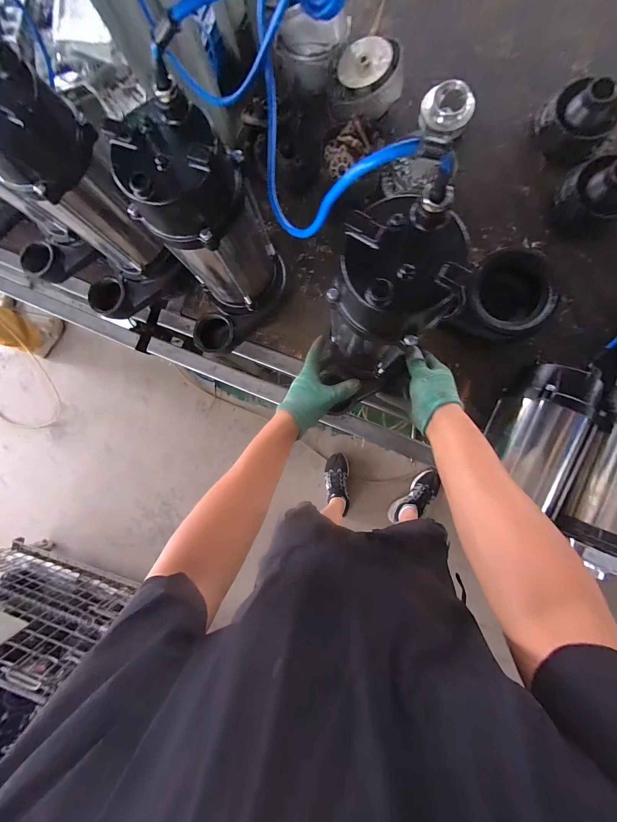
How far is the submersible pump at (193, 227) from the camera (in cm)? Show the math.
Edges: (142, 106), (254, 332)
Real size ≈ 36.7 cm
Size in pixels = √((254 - 142)² + (332 - 106)²) = 252 px
Focal length ≈ 290 px
Depth = focal length · real size / size in pixels = 290 · 36.7 / 252 = 42.2 cm
